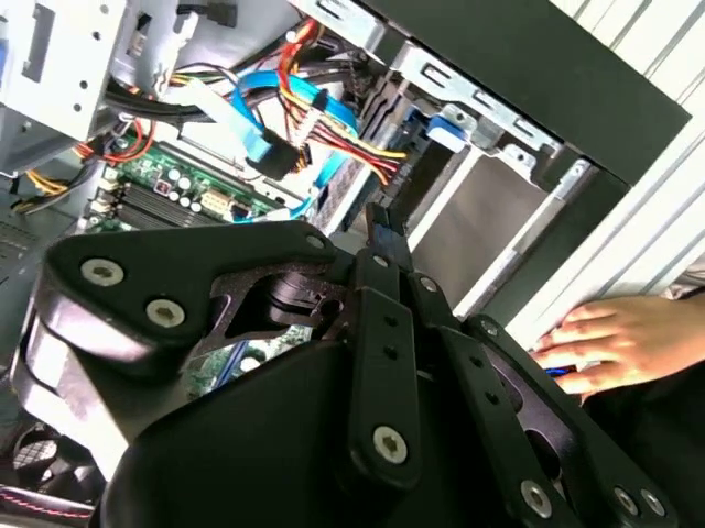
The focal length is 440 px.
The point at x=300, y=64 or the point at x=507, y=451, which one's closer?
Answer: point at x=507, y=451
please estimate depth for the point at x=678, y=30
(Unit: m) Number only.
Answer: 0.325
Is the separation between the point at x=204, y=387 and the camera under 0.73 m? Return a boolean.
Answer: True
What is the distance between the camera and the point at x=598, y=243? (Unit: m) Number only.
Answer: 0.410
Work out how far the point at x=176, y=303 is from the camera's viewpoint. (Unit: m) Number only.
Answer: 0.074
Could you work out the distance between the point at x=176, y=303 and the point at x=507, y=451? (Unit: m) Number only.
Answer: 0.061
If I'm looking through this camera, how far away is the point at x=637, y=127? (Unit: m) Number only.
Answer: 0.182
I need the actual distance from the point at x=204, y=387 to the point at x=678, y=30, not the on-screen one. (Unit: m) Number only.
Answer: 0.515
